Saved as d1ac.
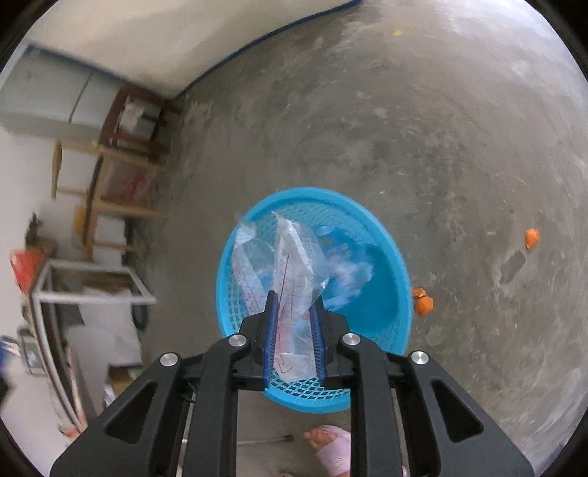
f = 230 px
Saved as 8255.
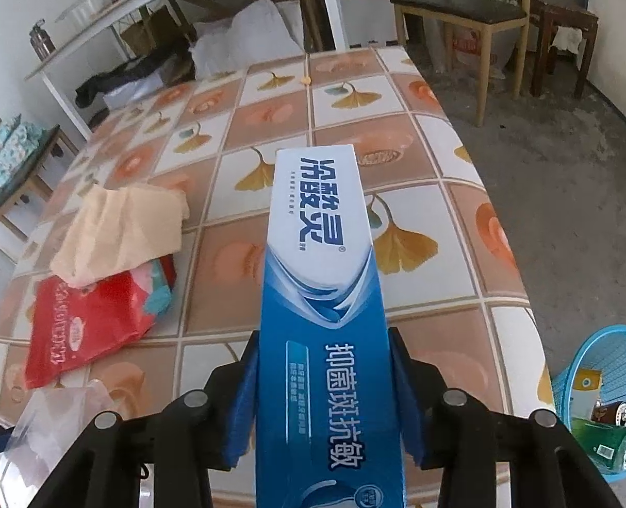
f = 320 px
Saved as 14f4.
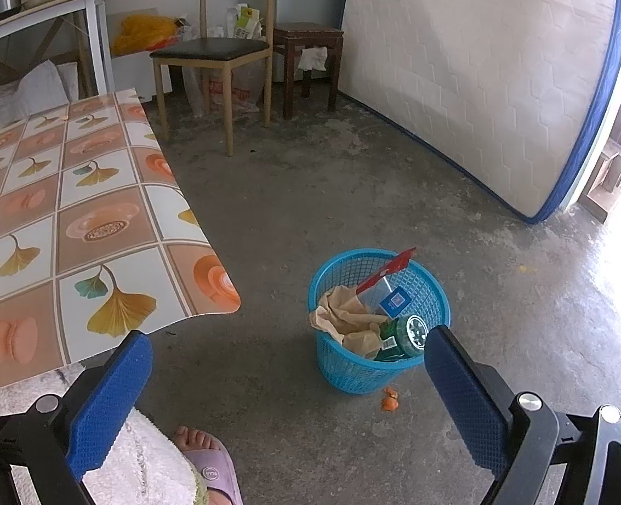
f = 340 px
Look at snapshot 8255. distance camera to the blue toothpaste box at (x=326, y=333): 105 mm.
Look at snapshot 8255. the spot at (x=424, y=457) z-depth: 61 mm.
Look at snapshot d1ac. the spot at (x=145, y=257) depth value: 1160 mm.
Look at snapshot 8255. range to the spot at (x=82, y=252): 204 mm.
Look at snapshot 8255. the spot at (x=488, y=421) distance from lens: 63 mm.
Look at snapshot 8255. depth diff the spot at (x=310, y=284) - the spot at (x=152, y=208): -98 mm.
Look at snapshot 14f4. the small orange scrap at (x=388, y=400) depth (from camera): 642 mm.
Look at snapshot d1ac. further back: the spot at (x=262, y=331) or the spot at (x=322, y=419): The spot at (x=322, y=419).
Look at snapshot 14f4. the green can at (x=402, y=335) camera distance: 493 mm.
